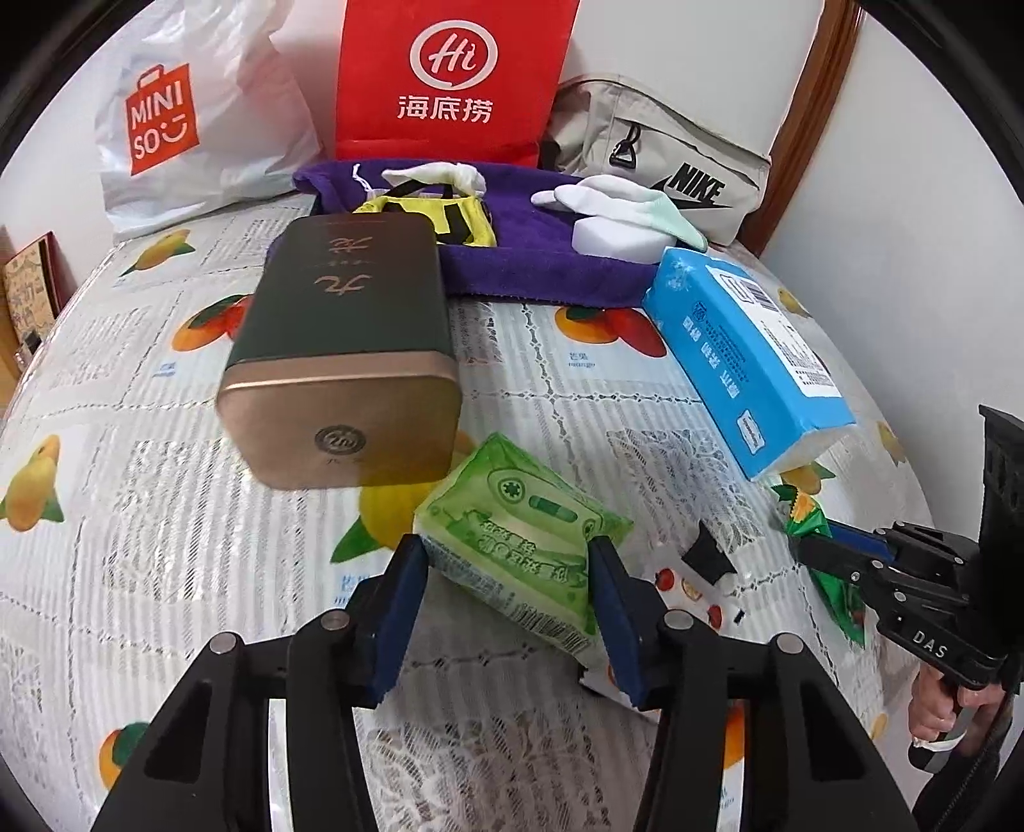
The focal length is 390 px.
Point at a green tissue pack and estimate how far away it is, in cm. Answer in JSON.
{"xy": [522, 541], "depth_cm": 11.8}
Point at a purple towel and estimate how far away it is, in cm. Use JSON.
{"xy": [544, 255], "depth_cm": 21.8}
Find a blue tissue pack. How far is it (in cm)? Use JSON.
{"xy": [742, 349], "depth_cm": 18.9}
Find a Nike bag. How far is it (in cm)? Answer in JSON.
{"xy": [665, 167], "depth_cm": 36.0}
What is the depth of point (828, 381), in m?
0.190
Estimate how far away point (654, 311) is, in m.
0.260
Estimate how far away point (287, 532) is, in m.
0.133
